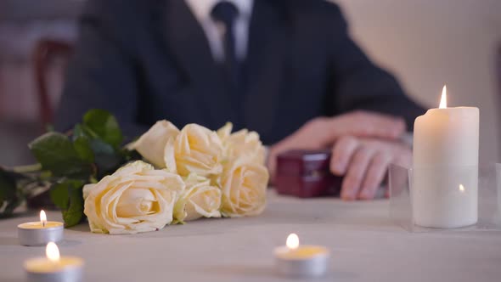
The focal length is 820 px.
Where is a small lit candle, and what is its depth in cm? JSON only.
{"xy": [301, 259], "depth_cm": 54.0}
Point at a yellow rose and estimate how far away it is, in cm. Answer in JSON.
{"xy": [132, 200], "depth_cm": 65.9}
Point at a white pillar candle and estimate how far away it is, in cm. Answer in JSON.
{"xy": [445, 167], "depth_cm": 66.4}
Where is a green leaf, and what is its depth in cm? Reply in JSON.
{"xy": [60, 155], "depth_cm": 76.1}
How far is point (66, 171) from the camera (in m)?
0.77
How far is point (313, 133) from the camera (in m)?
1.10
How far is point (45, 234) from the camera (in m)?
0.65
